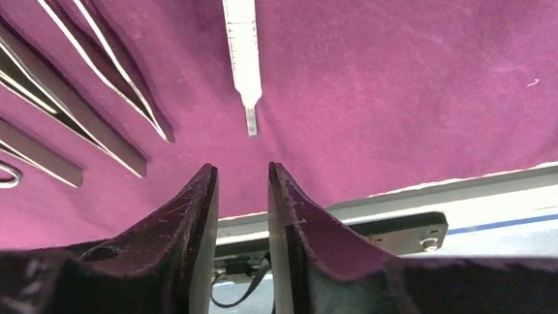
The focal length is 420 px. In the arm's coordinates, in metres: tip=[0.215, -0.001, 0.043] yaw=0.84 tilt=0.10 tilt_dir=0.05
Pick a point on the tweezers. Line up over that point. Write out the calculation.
Tweezers: at (121, 78)
Where the gripper would land: (239, 105)
Gap right in the picture ≈ -0.040 m
Gap up in the picture ≈ 0.021 m
Picture right, in the arm's axes = (cos(yaw), sin(yaw)) = (cos(0.84), sin(0.84)) = (0.667, 0.745)
Picture up, in the arm's axes = (-sin(yaw), cos(yaw)) = (-0.745, 0.667)
Move = gap right × picture right + gap up × picture up = -0.040 × (0.667, 0.745) + 0.021 × (-0.745, 0.667) = (-0.042, -0.016) m
Target = tip + move = (0.215, -0.001) + (-0.042, -0.016) = (0.173, -0.017) m
Distance to move = √((-0.042)² + (-0.016)²) = 0.045 m
Lined up to begin with (within 0.02 m)? 0.045 ≥ 0.02, so no
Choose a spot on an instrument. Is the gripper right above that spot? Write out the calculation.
Instrument: at (234, 1)
Where the gripper would land: (239, 105)
Gap right in the picture ≈ -0.001 m
Gap up in the picture ≈ 0.053 m
Picture right, in the arm's axes = (cos(yaw), sin(yaw)) = (cos(0.84), sin(0.84)) = (0.667, 0.745)
Picture up, in the arm's axes = (-sin(yaw), cos(yaw)) = (-0.745, 0.667)
Move = gap right × picture right + gap up × picture up = -0.001 × (0.667, 0.745) + 0.053 × (-0.745, 0.667) = (-0.040, 0.035) m
Target = tip + move = (0.215, -0.001) + (-0.040, 0.035) = (0.175, 0.034) m
Distance to move = √((-0.040)² + 0.035²) = 0.053 m
Lined up (within 0.02 m)? 0.053 ≥ 0.02, so no
